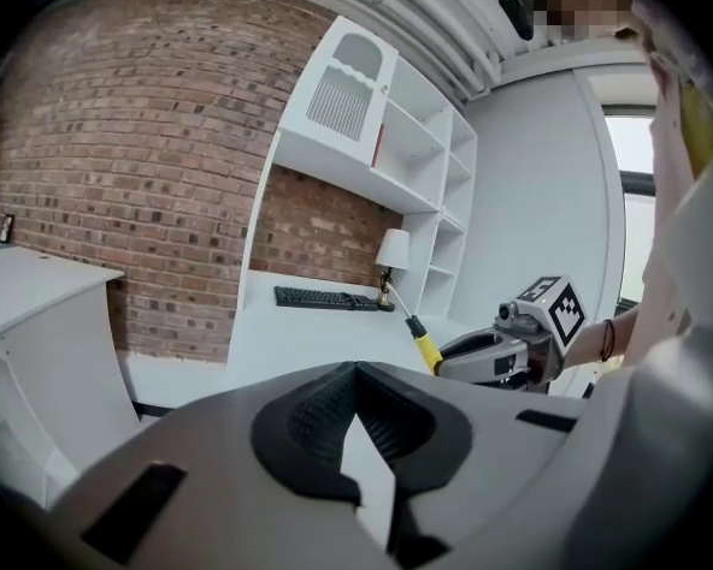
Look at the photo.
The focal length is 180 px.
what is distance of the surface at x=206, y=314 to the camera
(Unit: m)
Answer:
0.641
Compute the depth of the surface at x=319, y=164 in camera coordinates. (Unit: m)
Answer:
0.554
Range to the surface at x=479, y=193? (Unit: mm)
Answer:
1117
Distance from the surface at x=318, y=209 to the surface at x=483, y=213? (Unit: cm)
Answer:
115.2
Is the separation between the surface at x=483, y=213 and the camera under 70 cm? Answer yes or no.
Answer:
No
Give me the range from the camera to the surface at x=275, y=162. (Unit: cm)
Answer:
58.2
